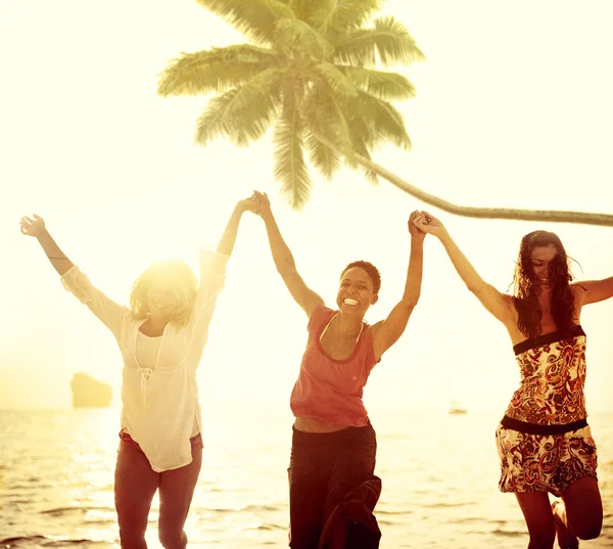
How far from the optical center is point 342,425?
5340mm

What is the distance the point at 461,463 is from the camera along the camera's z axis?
35.9m

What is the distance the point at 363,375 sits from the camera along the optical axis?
5.43m

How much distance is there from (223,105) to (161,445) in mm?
14497

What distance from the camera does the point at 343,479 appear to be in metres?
5.09

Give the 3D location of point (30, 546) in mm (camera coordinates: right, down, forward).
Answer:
(-3117, 3066, 8922)

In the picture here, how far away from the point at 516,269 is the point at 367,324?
3.59ft

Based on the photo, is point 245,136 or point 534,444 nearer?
point 534,444

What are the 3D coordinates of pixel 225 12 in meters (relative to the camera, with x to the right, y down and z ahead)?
(-1.79, -5.77, 17.45)

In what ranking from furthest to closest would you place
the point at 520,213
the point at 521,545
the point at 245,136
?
the point at 245,136
the point at 520,213
the point at 521,545

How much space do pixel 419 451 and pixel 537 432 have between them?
45566 mm

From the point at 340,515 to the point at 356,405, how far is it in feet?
2.66

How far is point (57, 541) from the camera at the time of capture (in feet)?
31.1

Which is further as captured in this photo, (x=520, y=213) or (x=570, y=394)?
(x=520, y=213)

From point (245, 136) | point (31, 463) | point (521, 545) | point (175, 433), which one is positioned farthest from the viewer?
point (31, 463)

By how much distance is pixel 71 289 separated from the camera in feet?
17.3

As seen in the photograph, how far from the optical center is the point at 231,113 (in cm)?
1791

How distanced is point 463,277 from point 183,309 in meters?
1.88

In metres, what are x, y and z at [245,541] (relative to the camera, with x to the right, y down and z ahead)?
(-0.79, 3.48, 10.31)

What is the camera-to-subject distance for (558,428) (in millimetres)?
4922

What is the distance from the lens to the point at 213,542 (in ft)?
33.2

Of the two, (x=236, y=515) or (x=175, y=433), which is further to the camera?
(x=236, y=515)

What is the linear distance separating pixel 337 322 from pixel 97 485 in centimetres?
1833
